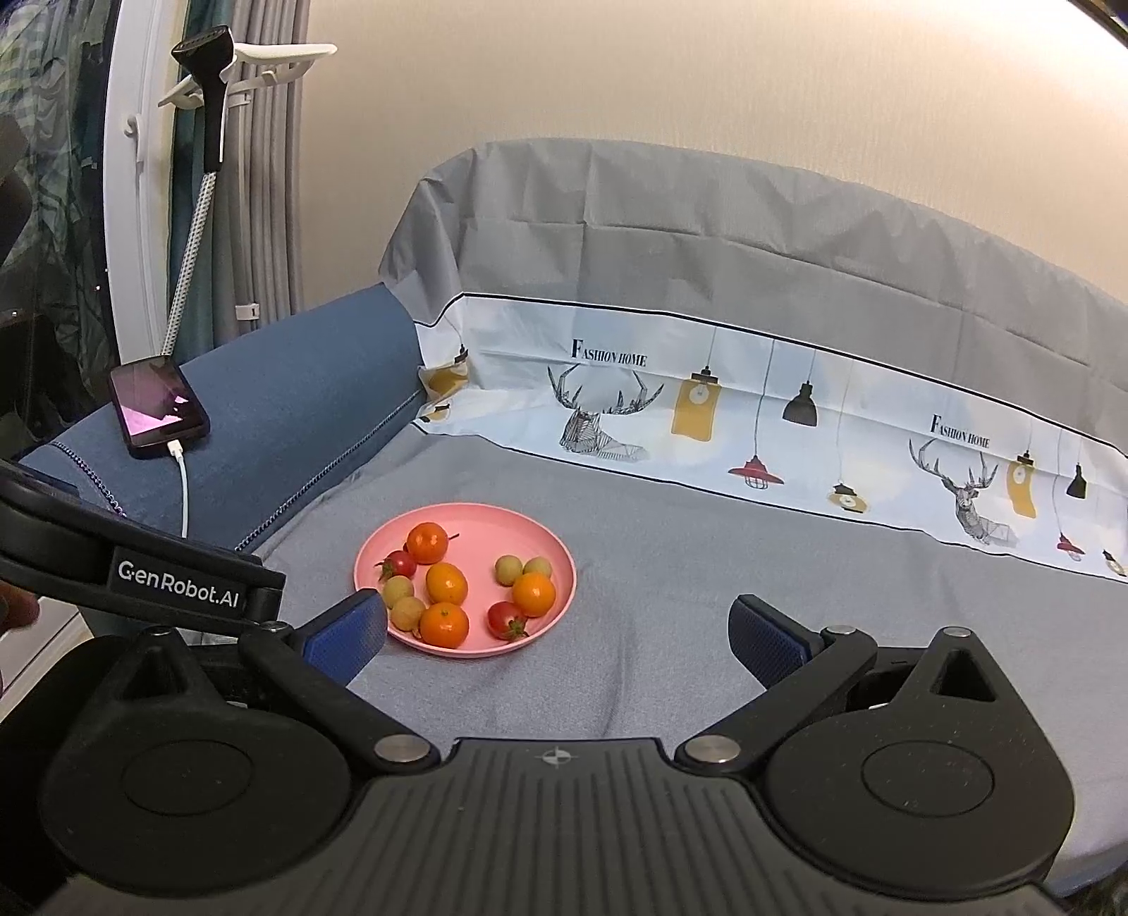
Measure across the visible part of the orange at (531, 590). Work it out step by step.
Actual size ≈ 3.8 cm
Edges: (518, 577), (550, 609)
Size in the image = sqrt((550 - 518)^2 + (609 - 577)^2) = 45 px
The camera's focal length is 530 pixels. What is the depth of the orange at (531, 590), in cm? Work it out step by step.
Depth = focal length * actual size / size in the image = 530 * 3.8 / 45 = 44.8 cm
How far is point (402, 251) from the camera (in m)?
0.803
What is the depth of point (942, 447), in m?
0.717
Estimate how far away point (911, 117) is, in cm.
61.4
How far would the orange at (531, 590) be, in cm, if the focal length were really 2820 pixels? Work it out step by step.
Depth = focal length * actual size / size in the image = 2820 * 3.8 / 45 = 238.1 cm
